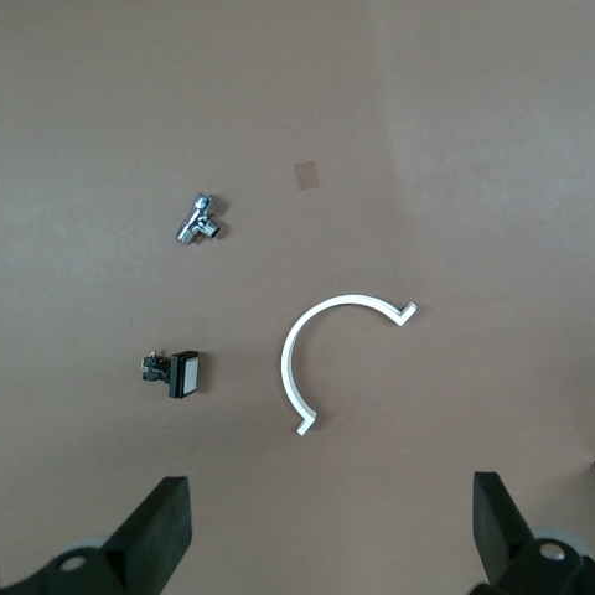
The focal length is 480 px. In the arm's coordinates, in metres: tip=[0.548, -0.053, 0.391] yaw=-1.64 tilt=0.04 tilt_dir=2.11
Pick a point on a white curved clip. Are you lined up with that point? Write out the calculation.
White curved clip: pixel (401, 316)
Where the gripper would land: (368, 318)
Offset right in the picture ≈ 0.038 m
Offset up in the picture ≈ 0.004 m
Picture right, in the arm's axes = (cos(yaw), sin(yaw)) = (cos(-1.64), sin(-1.64)) = (-0.069, -0.998)
Picture up, in the arm's axes = (-sin(yaw), cos(yaw)) = (0.998, -0.069)
Move = offset right · picture right + offset up · picture up = 0.038 · (-0.069, -0.998) + 0.004 · (0.998, -0.069) = (0.001, -0.038) m
Goal = tip + move = (0.548, -0.053) + (0.001, -0.038) = (0.549, -0.091) m
Length of the move = √(0.001² + (-0.038)²) = 0.038 m
Lined up (within 0.02 m)? 0.038 ≥ 0.02, so no
